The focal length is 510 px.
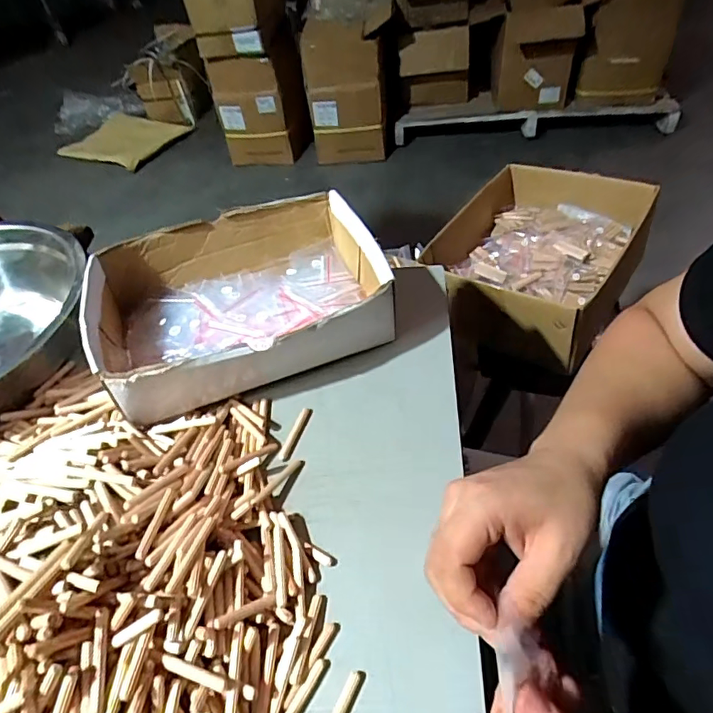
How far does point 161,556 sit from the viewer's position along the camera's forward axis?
30.2cm

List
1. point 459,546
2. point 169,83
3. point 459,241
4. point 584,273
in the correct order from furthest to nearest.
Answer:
point 169,83, point 459,241, point 584,273, point 459,546

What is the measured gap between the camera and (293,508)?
1.189ft

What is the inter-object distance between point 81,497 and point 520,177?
82.3 cm

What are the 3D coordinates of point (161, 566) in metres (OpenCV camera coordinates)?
(-0.114, 0.123, 0.298)

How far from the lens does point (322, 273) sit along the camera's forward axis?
0.511 meters

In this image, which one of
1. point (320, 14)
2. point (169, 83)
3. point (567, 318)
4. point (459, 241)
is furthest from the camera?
point (169, 83)

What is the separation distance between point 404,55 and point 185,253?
1.781 m

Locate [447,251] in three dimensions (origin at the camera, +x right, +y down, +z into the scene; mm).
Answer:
(147, -170, 826)

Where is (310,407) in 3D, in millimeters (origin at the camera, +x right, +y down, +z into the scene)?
(-38, 42, 420)

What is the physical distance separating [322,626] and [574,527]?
15.9cm

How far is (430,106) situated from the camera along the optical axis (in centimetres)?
215.0

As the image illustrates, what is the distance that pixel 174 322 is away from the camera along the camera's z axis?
466 mm

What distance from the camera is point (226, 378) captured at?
1.350 ft

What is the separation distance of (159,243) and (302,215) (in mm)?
140

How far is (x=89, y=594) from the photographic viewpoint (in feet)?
0.903

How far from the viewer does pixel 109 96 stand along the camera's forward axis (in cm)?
237.2

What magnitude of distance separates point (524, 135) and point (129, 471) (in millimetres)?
2128

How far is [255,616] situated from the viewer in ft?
0.992

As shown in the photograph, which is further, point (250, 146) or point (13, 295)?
point (250, 146)

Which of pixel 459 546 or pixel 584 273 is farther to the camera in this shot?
pixel 584 273

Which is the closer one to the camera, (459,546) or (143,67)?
(459,546)

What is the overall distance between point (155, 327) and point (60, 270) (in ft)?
0.459
